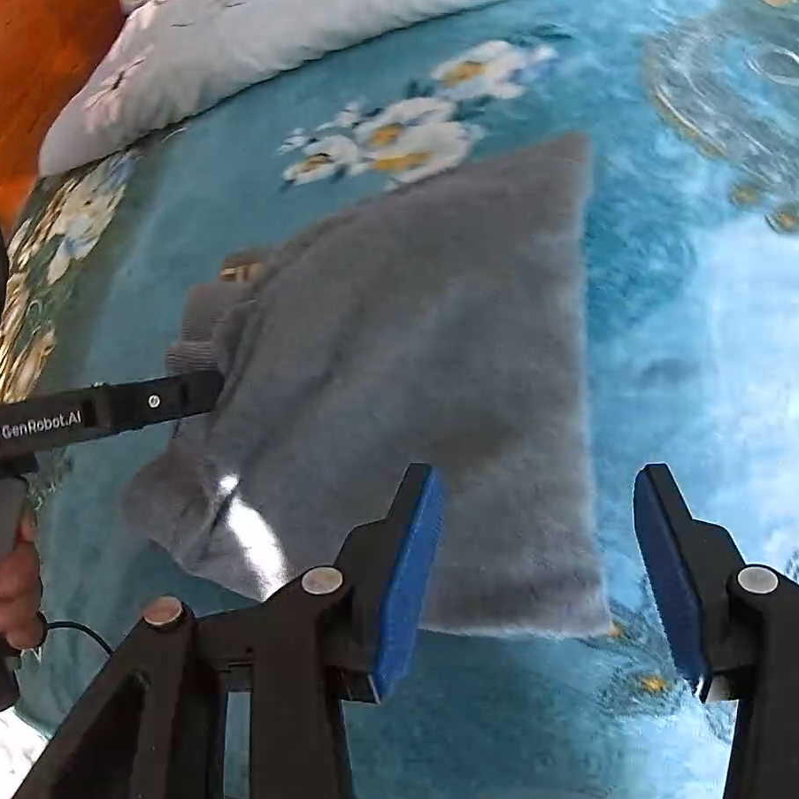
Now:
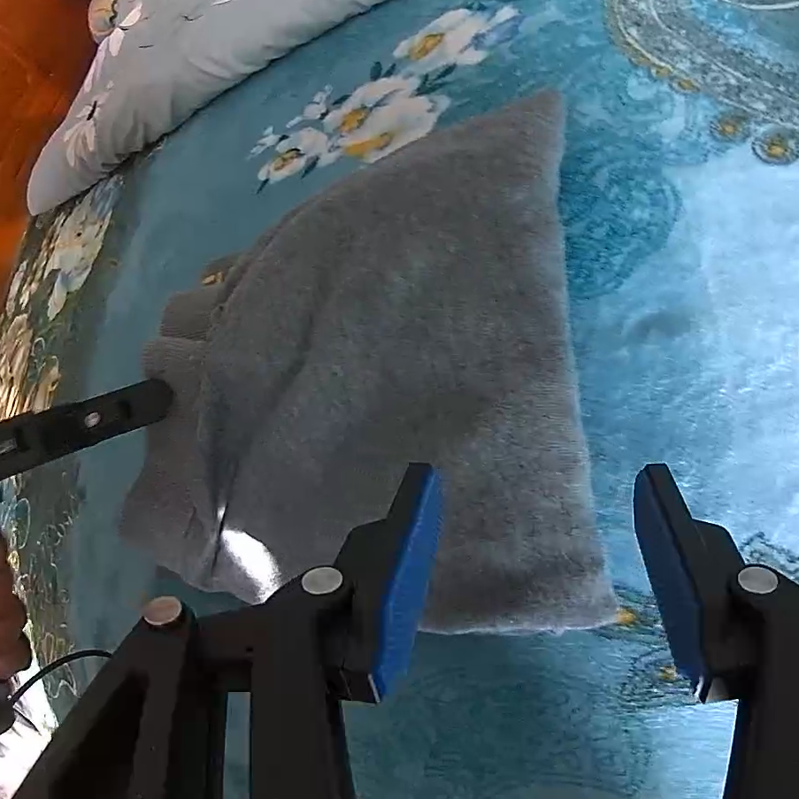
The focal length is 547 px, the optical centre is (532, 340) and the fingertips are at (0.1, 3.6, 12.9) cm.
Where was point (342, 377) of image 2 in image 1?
[368, 392]
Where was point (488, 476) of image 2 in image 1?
[505, 496]
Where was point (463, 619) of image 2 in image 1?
[471, 623]
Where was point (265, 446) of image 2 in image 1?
[283, 449]
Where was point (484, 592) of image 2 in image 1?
[493, 599]
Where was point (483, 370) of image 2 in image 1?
[503, 398]
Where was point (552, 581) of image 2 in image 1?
[556, 593]
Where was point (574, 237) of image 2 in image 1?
[595, 281]
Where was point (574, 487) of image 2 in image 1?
[580, 511]
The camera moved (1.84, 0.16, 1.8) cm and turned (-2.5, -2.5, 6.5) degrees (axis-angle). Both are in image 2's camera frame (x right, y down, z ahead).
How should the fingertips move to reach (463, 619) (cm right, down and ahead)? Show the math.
Match in image 1: (471, 623)
Lens distortion: too large to triangulate
Estimated depth: about 14.2 cm
Right of the camera: about -2.0 cm
Down from the camera: about 8.1 cm
From the fingertips = (right, down, depth) - fingertips = (-2.0, 8.1, 14.2) - (0.1, 3.6, 12.9) = (-2.1, 4.5, 1.3) cm
If I closed now, would that point be between the fingertips? no
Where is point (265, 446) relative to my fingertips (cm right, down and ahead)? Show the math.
Match in image 1: (283, 449)
Lens distortion: too large to triangulate
Estimated depth: about 16.4 cm
Right of the camera: about -8.9 cm
Down from the camera: about 3.5 cm
From the fingertips = (right, down, depth) - fingertips = (-8.9, 3.5, 16.4) - (0.1, 3.6, 12.9) = (-9.0, -0.1, 3.5) cm
If I closed now, would that point be between the fingertips? no
